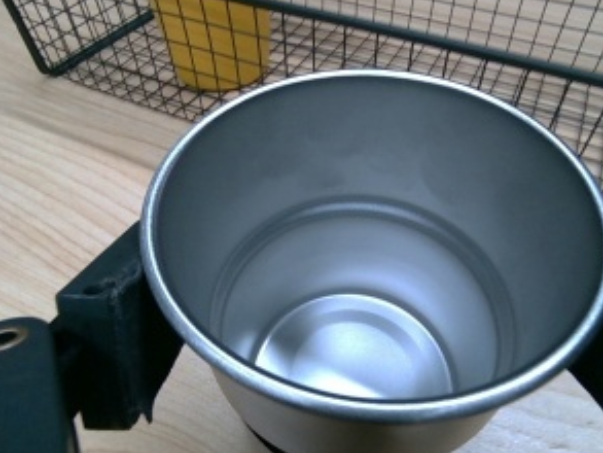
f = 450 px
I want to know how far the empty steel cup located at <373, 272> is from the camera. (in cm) 11.9 cm
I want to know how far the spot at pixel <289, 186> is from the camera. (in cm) 10.1 cm
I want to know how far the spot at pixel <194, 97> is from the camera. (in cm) 26.8 cm
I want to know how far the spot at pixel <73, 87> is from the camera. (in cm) 28.0 cm
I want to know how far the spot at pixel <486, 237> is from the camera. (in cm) 9.4 cm
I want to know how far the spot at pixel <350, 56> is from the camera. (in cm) 29.0 cm
